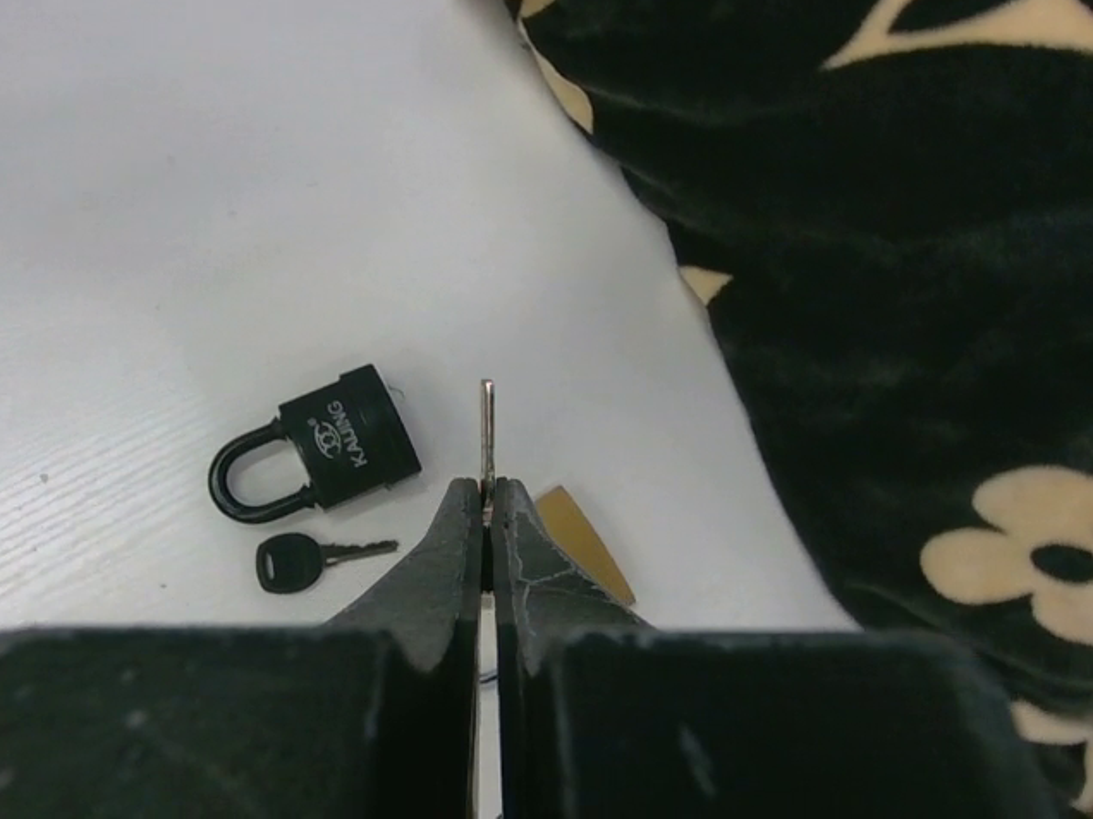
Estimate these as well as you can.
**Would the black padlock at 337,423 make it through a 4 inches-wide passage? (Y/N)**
Y

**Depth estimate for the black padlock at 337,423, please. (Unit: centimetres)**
33.5 centimetres

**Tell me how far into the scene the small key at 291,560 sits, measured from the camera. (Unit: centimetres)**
32.8 centimetres

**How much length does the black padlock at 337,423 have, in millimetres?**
89 millimetres

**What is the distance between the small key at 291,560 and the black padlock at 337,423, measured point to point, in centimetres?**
6.4 centimetres

